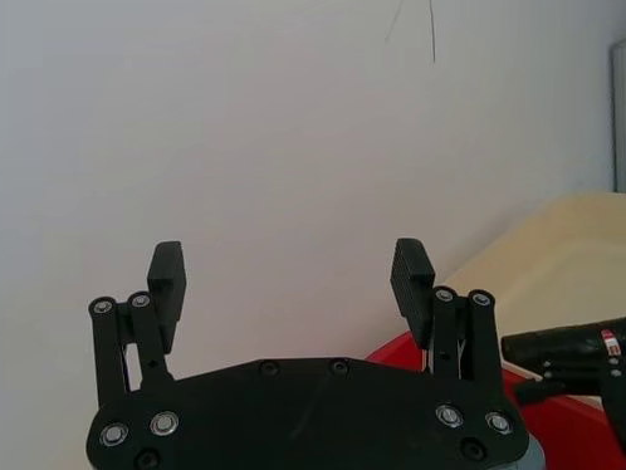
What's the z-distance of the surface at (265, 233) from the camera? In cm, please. Roughly 47 centimeters
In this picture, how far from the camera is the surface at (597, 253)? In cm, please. Roughly 66 centimeters
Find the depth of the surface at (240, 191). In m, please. Roughly 0.44 meters
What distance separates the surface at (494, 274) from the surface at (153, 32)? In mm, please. Roughly 478 millimeters
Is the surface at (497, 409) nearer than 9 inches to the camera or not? Yes
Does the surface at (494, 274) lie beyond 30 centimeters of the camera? Yes
